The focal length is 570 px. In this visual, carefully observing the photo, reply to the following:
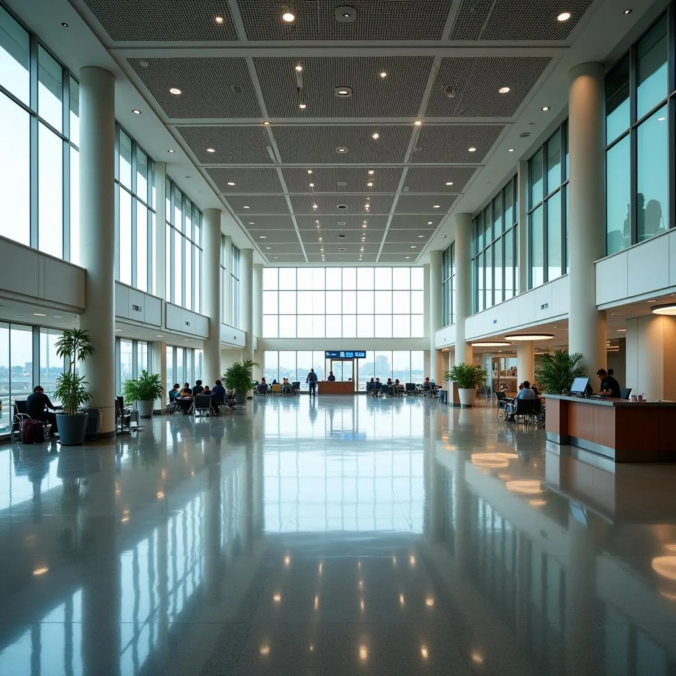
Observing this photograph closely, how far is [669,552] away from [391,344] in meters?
33.7

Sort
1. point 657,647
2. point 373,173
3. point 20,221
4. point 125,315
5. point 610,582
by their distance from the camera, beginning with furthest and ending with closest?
point 373,173 → point 125,315 → point 20,221 → point 610,582 → point 657,647

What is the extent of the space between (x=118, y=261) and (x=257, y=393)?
20.6 m

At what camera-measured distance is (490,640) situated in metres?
3.13

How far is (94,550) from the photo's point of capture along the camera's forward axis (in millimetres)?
4750

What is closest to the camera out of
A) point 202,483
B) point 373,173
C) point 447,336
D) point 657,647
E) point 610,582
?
point 657,647

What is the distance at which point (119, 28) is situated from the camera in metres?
10.5

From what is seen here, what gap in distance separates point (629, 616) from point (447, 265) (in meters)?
29.2

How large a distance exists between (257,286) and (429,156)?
70.5 ft

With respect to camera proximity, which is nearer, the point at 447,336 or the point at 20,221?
the point at 20,221

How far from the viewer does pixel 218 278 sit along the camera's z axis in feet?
77.5

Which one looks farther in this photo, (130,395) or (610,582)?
(130,395)

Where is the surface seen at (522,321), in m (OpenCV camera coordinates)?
(5.71, -0.50, 17.62)

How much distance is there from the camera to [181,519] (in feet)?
18.7

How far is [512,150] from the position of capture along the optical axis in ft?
55.3

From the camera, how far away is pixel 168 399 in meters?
22.5

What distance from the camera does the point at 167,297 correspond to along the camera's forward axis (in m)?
19.9

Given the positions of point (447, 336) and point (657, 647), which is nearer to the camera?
point (657, 647)

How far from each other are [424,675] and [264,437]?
1018cm

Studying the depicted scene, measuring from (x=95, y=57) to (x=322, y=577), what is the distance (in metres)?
11.7

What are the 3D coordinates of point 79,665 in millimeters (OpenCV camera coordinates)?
(-1309, 1660, 2883)

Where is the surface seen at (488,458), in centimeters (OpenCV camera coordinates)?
(256, 205, 969)

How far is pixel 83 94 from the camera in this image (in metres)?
12.2
